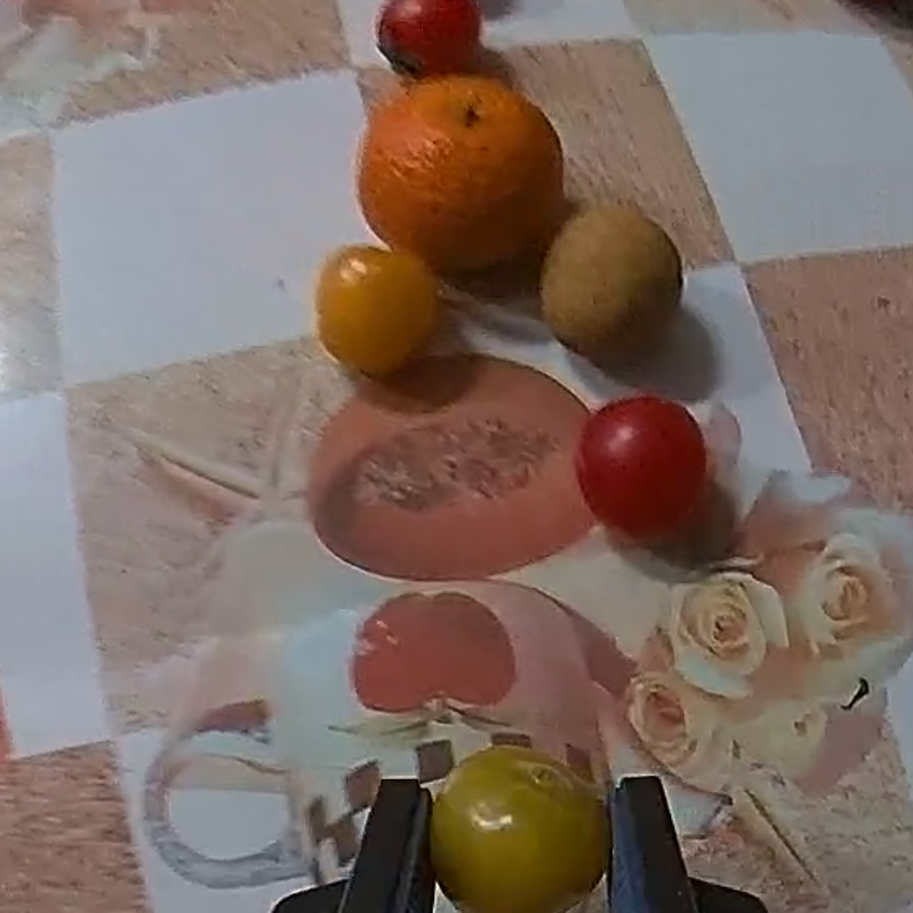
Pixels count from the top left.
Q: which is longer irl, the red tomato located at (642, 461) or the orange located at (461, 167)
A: orange
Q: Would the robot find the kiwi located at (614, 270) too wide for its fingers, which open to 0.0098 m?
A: Yes.
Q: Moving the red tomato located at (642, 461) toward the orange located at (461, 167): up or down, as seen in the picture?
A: up
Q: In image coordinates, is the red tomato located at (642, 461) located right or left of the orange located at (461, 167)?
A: right
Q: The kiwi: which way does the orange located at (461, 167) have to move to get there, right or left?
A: right
